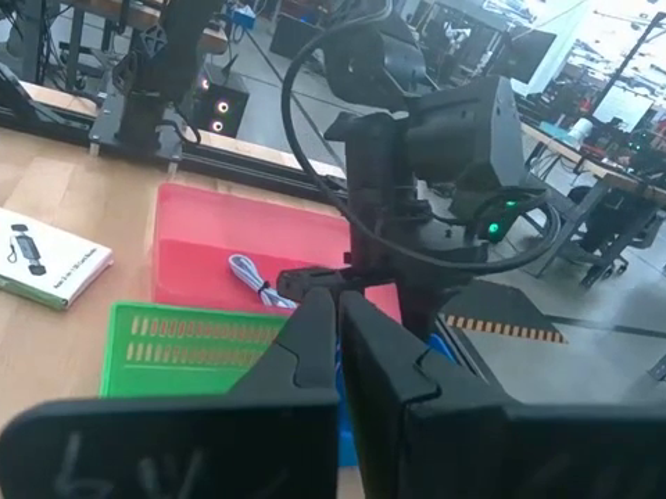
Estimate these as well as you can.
> Compared with the spot at column 264, row 345, is the spot at column 289, row 365 farther from the camera?
nope
> which of the spot at column 469, row 391 and the spot at column 13, row 162 does the camera see from farther away
spot at column 13, row 162
> Camera distance of the spot at column 483, row 28, in centimetres?
435.1
